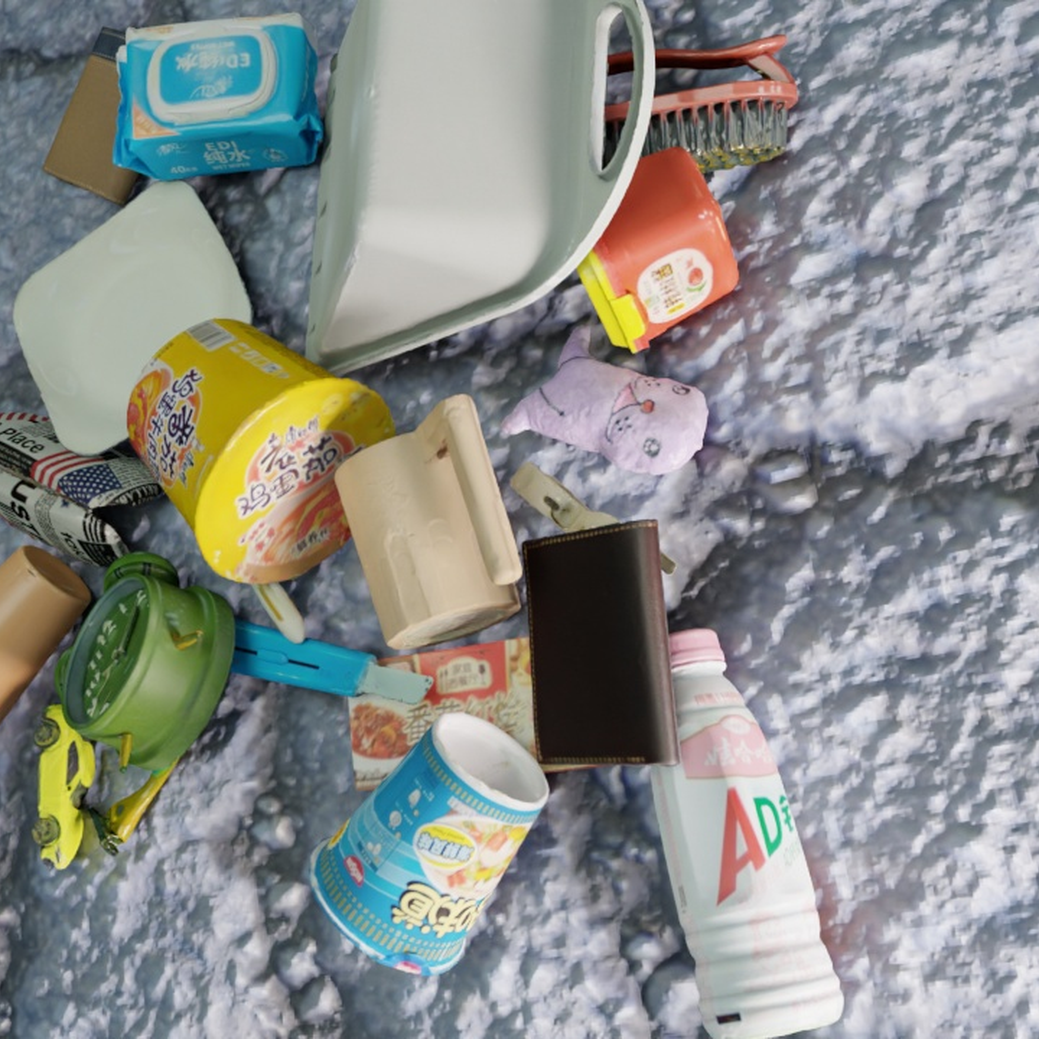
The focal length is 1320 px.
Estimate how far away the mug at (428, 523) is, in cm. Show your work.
Endpoints: (402, 433), (463, 636)
True size ~ 11.7 cm
Apparent size = sqrt((463 - 402)**2 + (636 - 433)**2) = 212 px
Distance = focal length * true size / apparent size = 1320 * 11.7 / 212 = 72.8 cm
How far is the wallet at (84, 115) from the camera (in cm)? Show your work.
Endpoints: (123, 31), (60, 180)
True size ~ 11.5 cm
Apparent size = sqrt((123 - 60)**2 + (180 - 31)**2) = 162 px
Distance = focal length * true size / apparent size = 1320 * 11.5 / 162 = 93.7 cm
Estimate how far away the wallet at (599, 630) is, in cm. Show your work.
Endpoints: (589, 528), (608, 765)
True size ~ 12.3 cm
Apparent size = sqrt((608 - 589)**2 + (765 - 528)**2) = 238 px
Distance = focal length * true size / apparent size = 1320 * 12.3 / 238 = 68.2 cm
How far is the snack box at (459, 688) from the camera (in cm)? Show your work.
Endpoints: (349, 730), (533, 696)
True size ~ 10.6 cm
Apparent size = sqrt((533 - 349)**2 + (730 - 696)**2) = 187 px
Distance = focal length * true size / apparent size = 1320 * 10.6 / 187 = 74.8 cm
